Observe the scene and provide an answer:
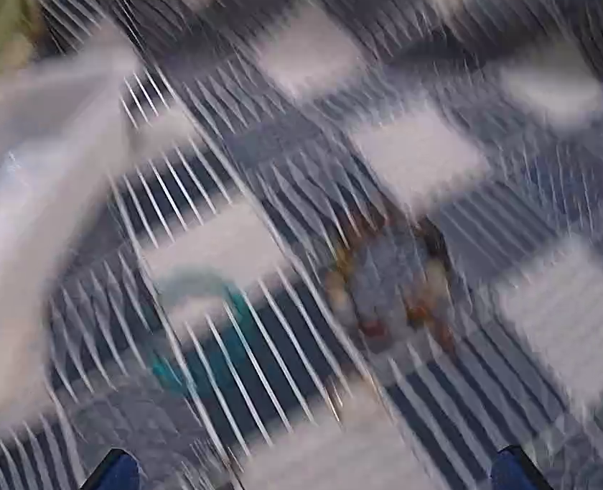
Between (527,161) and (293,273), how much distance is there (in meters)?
0.173

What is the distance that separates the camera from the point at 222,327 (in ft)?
0.721

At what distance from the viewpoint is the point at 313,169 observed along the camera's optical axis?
28.0 centimetres

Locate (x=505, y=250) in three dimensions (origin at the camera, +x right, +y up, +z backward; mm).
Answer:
(112, 0, -227)

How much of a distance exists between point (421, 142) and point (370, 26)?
122 millimetres

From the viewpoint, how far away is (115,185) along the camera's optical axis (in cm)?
30.5

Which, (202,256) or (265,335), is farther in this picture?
(202,256)

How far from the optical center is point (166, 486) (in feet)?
0.569

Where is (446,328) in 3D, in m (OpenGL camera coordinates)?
(0.071, -0.039, -0.204)

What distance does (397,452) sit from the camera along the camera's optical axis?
171mm

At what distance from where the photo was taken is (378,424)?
180mm

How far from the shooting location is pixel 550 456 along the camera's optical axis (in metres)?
0.158

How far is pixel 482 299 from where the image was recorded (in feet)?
0.693

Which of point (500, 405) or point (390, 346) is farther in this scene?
point (390, 346)

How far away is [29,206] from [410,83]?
0.278 m

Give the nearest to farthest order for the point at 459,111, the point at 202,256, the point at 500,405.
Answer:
the point at 500,405
the point at 202,256
the point at 459,111

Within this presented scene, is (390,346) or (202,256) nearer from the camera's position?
(390,346)

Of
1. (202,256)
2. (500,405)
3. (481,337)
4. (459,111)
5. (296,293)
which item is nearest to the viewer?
(500,405)

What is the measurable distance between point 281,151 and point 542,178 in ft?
0.567

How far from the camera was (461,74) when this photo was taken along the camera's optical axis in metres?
0.326

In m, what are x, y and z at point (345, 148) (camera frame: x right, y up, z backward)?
(0.029, 0.064, -0.288)

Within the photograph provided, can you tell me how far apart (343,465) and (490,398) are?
7.4cm

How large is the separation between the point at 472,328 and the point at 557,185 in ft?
0.411
